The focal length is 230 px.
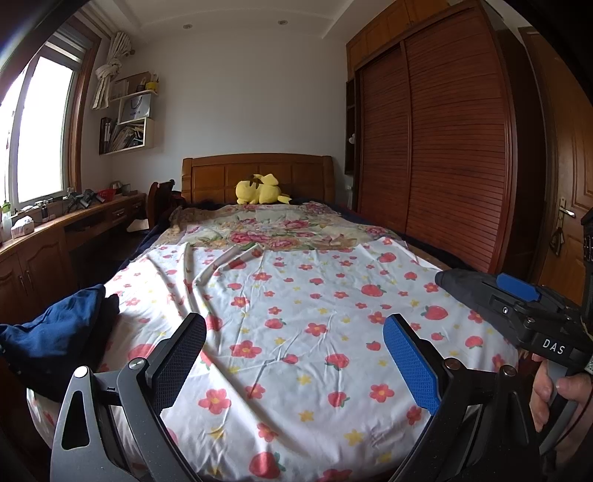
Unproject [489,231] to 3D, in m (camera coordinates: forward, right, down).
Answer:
(0.711, 0.797, -0.063)

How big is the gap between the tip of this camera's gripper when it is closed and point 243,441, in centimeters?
15.8

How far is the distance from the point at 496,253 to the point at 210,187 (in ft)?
6.747

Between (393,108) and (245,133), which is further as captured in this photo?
(245,133)

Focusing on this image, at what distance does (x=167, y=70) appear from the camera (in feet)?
5.034

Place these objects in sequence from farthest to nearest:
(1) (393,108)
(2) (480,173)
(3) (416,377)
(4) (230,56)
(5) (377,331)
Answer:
(4) (230,56) > (1) (393,108) > (2) (480,173) > (5) (377,331) > (3) (416,377)

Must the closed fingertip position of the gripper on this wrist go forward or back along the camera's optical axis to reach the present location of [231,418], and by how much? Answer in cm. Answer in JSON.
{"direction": "forward", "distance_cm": 5.1}

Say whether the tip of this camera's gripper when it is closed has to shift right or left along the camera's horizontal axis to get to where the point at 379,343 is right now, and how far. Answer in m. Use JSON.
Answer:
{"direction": "right", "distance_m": 0.120}

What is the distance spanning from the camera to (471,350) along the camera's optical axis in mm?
257

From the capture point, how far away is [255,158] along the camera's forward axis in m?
2.006

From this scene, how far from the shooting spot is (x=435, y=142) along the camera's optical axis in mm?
976

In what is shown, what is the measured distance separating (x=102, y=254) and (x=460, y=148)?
210.8 cm

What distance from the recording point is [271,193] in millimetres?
1805

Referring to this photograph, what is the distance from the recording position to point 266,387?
22.8cm

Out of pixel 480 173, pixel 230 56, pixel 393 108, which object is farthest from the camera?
pixel 230 56

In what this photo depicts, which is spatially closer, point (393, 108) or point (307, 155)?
point (393, 108)

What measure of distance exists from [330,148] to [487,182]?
1799 millimetres

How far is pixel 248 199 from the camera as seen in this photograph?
5.774 ft

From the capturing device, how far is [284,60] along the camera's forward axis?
178.5 centimetres

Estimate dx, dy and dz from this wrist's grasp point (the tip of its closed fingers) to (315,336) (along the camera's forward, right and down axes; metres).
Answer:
(0.192, 0.029, 0.095)

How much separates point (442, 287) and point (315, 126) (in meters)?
2.149

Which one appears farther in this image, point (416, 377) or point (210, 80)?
point (210, 80)

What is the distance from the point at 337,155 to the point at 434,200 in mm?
1451

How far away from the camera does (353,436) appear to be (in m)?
0.165

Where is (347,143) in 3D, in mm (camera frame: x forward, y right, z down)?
(2256, 544, -1095)

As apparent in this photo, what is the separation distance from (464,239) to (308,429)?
1062 millimetres

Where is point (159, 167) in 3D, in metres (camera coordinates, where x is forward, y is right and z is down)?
(1.886, -1.322, -0.774)
